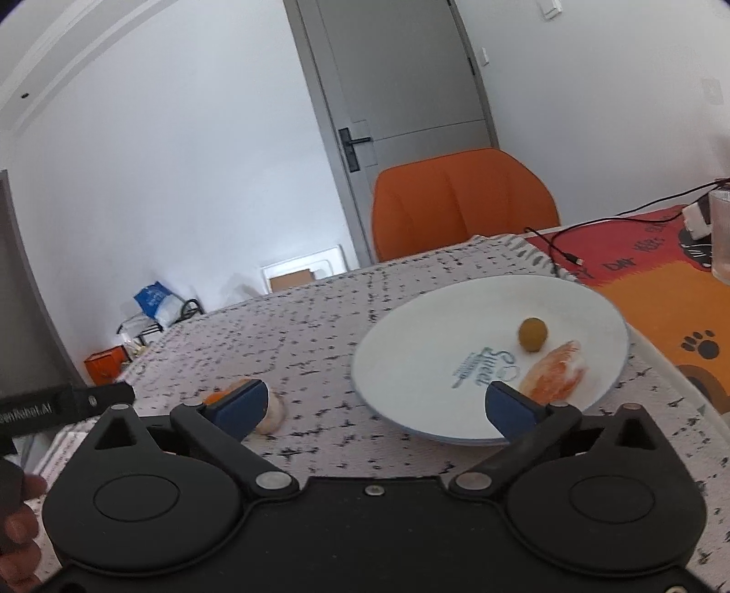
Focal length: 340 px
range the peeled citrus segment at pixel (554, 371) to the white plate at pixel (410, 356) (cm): 12.2
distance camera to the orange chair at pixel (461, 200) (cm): 82.0
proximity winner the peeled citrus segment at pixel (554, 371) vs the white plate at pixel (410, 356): peeled citrus segment
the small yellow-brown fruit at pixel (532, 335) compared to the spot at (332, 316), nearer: small yellow-brown fruit at pixel (532, 335)
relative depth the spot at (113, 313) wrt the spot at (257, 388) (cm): 177.3
